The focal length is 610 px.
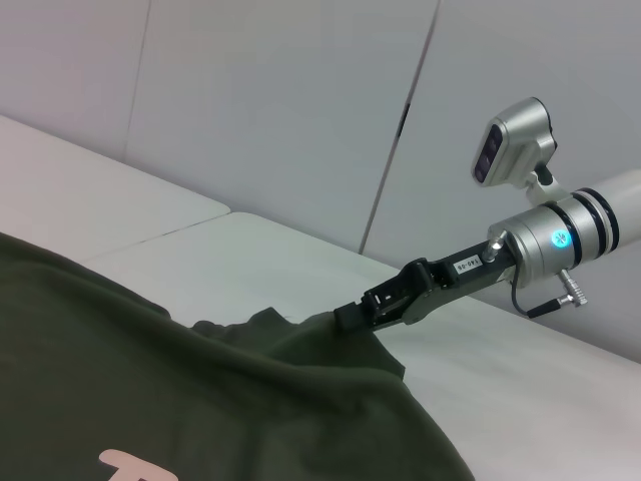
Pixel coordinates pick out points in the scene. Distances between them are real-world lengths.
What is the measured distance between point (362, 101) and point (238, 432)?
0.51 m

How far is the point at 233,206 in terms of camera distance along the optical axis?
2.854 feet

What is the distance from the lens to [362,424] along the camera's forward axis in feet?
1.35

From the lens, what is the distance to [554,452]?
0.47 meters

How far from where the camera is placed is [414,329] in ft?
2.04

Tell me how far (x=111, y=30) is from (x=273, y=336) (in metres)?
0.59

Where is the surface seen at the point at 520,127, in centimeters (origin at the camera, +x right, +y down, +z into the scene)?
(16.7, -9.5, 49.9)

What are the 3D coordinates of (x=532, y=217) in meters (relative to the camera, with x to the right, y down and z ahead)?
(0.176, -0.022, 0.495)

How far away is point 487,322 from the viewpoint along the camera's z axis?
70.0 cm

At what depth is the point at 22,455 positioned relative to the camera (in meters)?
0.32

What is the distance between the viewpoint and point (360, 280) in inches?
28.27

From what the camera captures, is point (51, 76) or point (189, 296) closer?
point (189, 296)

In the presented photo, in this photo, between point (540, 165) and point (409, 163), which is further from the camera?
point (409, 163)

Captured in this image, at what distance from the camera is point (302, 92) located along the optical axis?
0.80 m

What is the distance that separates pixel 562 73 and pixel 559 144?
3.10 inches

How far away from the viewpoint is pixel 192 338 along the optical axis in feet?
1.45

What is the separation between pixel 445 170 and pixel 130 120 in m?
0.46

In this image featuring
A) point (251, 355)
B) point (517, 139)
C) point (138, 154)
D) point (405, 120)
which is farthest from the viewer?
point (138, 154)

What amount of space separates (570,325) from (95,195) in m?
0.59

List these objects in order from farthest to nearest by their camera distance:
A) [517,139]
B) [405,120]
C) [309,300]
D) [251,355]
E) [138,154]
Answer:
[138,154], [405,120], [309,300], [517,139], [251,355]

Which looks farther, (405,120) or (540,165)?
(405,120)

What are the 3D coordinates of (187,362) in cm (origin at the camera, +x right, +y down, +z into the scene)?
(-9.0, 8.4, 43.8)

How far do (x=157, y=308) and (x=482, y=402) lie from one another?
0.927ft
